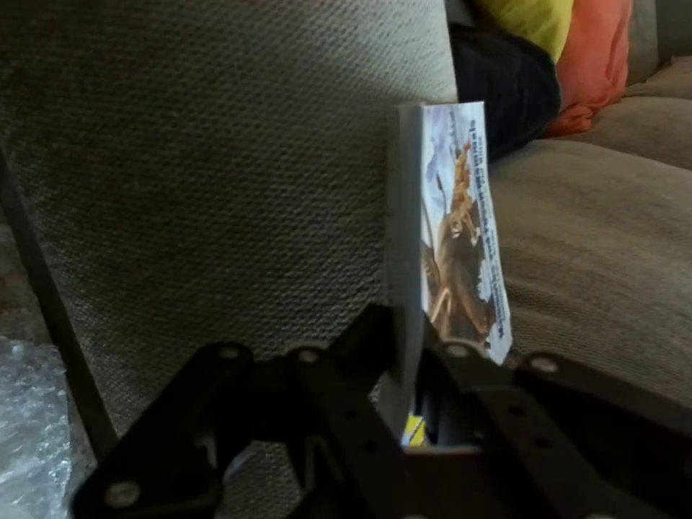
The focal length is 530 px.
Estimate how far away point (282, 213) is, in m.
0.200
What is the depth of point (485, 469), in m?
0.091
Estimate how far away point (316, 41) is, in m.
0.198
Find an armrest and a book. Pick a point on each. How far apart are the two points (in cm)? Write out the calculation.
Armrest: pixel (209, 180), depth ≈ 19.3 cm
Book: pixel (461, 245), depth ≈ 19.1 cm
Gap across the image ≈ 9.4 cm
Depth gap = 19.3 - 19.1 = 0.2 cm
Total distance = √(gap across the image² + depth gap²) = √(9.4² + 0.2²) = 9.4 cm
